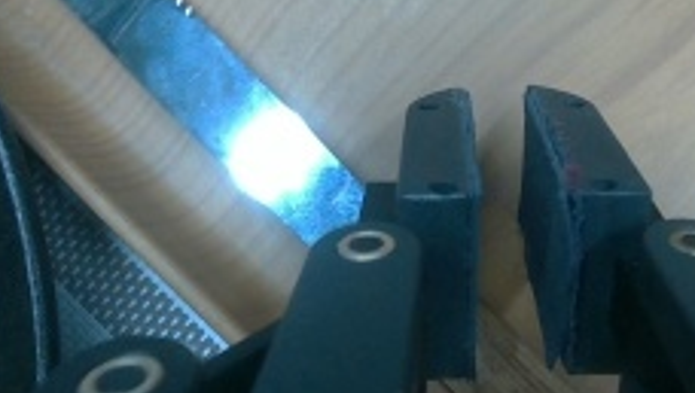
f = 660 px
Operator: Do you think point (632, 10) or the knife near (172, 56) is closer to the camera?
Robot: Point (632, 10)
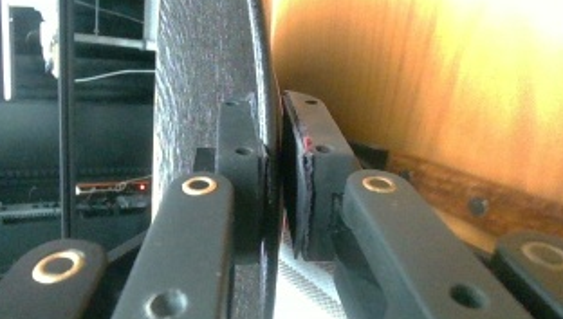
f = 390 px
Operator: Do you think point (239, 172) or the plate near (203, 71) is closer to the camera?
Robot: Point (239, 172)
